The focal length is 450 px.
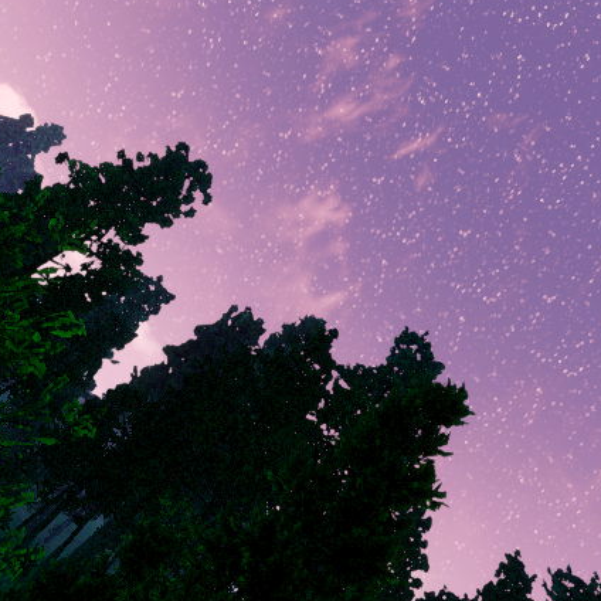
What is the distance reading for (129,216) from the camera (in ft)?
213

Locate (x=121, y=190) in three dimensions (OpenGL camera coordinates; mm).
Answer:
(-26396, 16387, -70996)

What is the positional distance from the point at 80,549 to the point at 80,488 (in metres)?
31.2

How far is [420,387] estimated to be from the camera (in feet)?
62.2

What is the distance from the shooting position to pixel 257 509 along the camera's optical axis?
14454 mm

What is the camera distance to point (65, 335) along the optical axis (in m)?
8.93

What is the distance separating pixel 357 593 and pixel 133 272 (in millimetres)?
61502

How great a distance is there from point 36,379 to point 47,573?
45186 millimetres

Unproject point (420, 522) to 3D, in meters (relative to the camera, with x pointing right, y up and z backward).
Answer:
(17.28, -31.62, -62.70)

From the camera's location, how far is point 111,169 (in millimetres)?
69294

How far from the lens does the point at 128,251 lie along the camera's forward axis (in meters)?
69.0

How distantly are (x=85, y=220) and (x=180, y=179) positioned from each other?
1500 cm

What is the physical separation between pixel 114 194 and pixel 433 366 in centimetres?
5472

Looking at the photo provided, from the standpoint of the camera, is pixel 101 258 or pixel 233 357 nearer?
pixel 233 357

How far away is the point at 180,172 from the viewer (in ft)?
251

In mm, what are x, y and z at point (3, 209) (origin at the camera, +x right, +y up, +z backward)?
(-37335, 11565, -61649)

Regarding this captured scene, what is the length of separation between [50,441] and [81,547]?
264 ft

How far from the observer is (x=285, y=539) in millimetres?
13201

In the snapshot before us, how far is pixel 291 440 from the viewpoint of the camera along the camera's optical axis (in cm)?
4803
